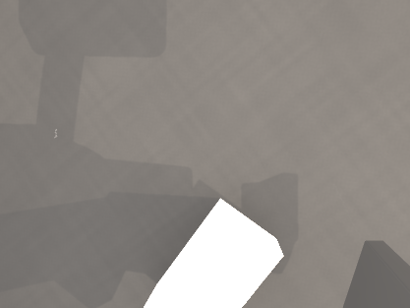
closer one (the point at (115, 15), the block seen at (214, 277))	The block seen at (214, 277).
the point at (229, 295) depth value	11.3 centimeters.
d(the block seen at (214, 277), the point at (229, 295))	0.8 centimeters.
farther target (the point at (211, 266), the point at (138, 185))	The point at (138, 185).
